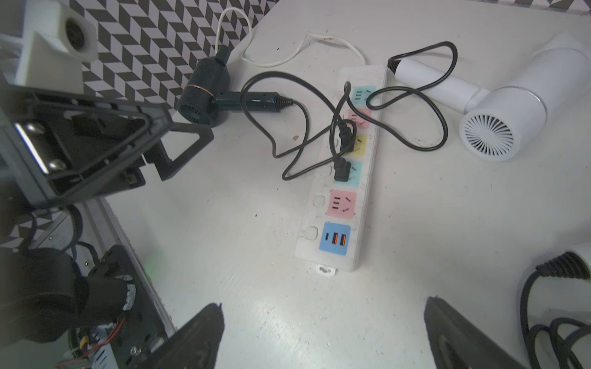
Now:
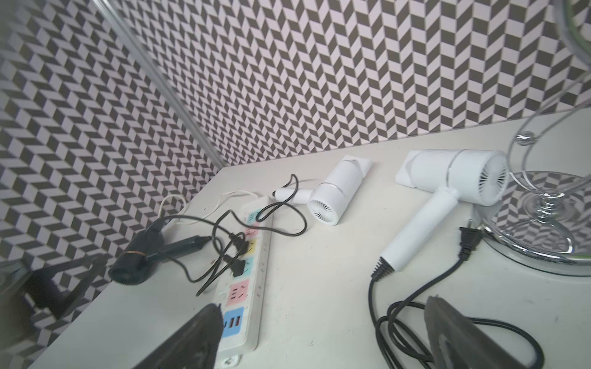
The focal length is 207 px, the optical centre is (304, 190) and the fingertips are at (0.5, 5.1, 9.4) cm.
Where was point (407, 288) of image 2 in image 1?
[580, 302]
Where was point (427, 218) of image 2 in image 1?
out of view
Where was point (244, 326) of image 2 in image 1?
[351, 250]
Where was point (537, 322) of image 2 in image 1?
out of view
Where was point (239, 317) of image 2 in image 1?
[345, 237]
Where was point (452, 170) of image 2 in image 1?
out of view
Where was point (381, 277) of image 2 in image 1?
[554, 275]
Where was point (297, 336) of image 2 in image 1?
[409, 283]
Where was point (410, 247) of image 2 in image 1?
out of view
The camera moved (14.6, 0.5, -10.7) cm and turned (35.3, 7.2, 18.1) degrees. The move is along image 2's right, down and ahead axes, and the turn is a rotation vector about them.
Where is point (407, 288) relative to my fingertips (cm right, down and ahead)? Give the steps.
Match in image 1: (580, 302)
Lens distortion: small
With the camera's turn undone = (580, 302) rotated by (-35.3, -7.2, -18.1) degrees = (673, 364)
Shift in x = 673 − 407 = 266 px
Pixels from centre = 673 − 304 = 369 px
Depth = (focal length × move right − pixels from centre × move ahead) ÷ shift = (207 × 14.6 − 369 × (-10.7)) ÷ 266 = (3022.2 − (-3948.3)) ÷ 266 = 6970.5 ÷ 266 = 26.2 cm
Right of the camera ≈ 12.9 cm
Down from the camera ≈ 11.6 cm
From the fingertips = (right, down, depth) − fingertips = (12.9, 11.6, 26.2) − (0.5, 5.1, 9.4) = (12.4, 6.5, 16.8) cm
Between the fingers? no
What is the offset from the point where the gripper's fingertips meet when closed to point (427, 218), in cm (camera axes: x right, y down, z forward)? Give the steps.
Match in image 1: out of view, so can't triangulate
Depth by eye ≈ 26.7 cm
Right of the camera ≈ 15.7 cm
Down from the camera ≈ 3.3 cm
From the fingertips = (right, down, depth) − fingertips = (15.7, 3.3, 26.7) − (0.5, 5.1, 9.4) = (15.2, -1.8, 17.3) cm
Between the fingers? no
